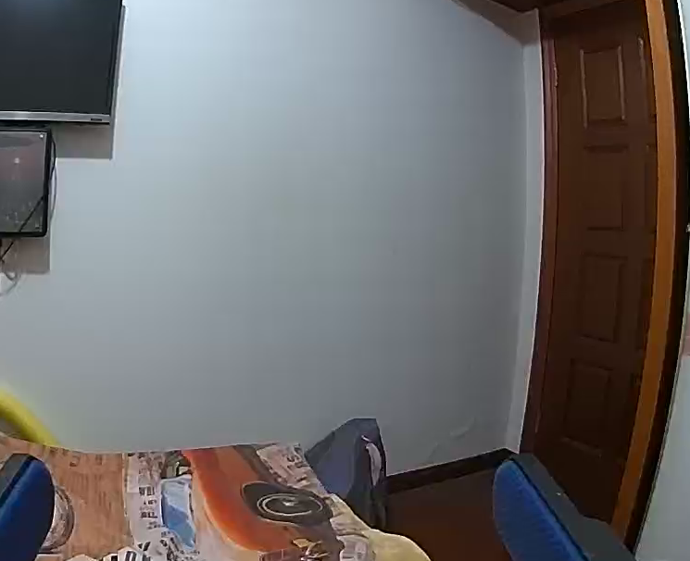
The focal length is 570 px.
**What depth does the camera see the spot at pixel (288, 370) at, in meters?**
1.82

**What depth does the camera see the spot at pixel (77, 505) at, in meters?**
0.71

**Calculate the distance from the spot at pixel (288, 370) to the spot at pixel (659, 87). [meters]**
1.37

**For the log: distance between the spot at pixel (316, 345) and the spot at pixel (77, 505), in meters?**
1.19

